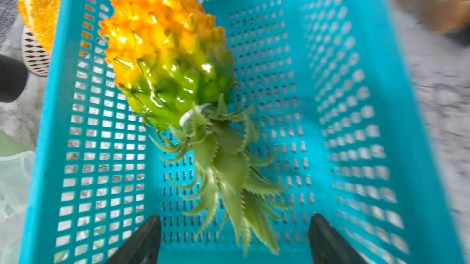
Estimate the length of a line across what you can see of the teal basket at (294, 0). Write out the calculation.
Physical span ≈ 25.0 cm
Opposite edges: (41, 120), (421, 120)
Span in the image = 421 - 41 = 380 px
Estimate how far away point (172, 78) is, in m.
0.14
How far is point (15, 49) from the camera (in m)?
0.40
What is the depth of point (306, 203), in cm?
18.6
